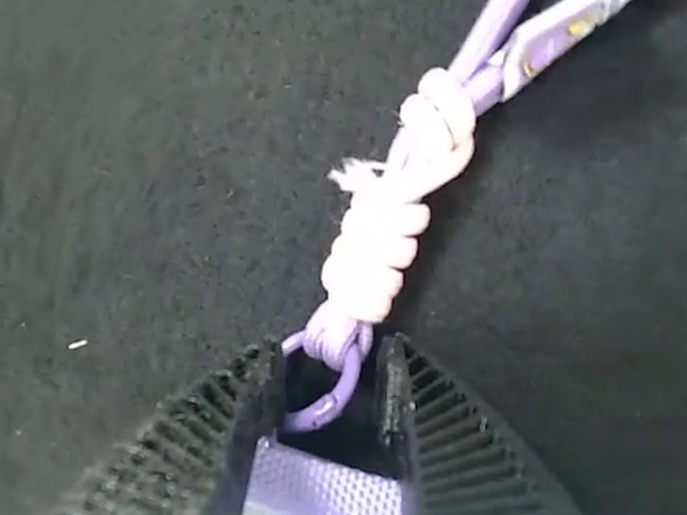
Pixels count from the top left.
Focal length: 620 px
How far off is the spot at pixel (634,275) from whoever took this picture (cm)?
Roughly 14.0 cm from the viewpoint.

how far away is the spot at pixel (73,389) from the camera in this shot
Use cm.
Its depth is about 15.3 cm.

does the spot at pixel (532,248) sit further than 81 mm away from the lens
yep

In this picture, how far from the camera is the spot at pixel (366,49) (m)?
0.150 m or so.

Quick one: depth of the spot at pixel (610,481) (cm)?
Depth: 13.8 cm.

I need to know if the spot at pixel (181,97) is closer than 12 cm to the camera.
nope

